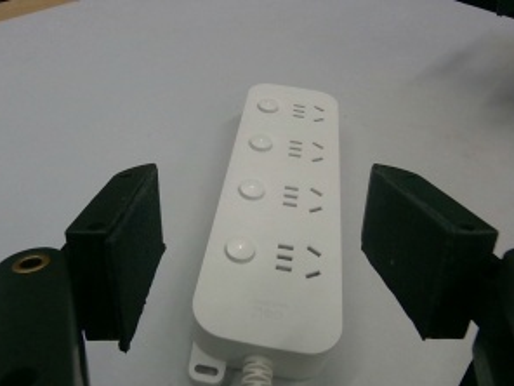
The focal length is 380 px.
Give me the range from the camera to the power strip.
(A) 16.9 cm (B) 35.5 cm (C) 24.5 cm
(A)
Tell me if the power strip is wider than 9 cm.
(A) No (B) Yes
(A)
